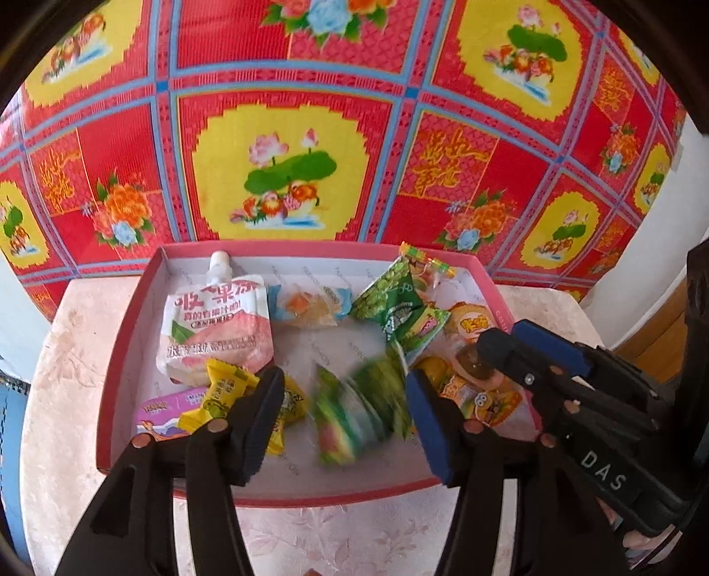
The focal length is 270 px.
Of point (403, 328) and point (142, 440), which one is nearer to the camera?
point (142, 440)

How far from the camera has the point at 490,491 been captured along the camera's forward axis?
4.7 cm

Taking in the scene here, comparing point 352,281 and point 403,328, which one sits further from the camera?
point 352,281

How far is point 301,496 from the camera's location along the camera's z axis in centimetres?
11.8

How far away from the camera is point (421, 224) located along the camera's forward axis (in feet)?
0.666

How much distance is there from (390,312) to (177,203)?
16.4cm

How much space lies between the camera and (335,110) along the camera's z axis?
0.128 meters

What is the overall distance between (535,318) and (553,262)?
0.271ft

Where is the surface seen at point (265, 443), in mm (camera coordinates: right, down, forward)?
(-27, 49, 82)

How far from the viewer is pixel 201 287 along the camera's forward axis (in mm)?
159

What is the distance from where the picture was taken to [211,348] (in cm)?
13.2

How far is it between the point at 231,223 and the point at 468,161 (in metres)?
0.177

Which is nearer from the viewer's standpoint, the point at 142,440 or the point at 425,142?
the point at 142,440

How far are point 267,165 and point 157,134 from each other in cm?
7.8

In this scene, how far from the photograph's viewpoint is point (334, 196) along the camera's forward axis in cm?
17.5

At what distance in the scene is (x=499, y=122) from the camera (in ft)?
0.436

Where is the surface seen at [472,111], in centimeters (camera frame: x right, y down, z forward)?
(8.4, -12.4, 12.9)
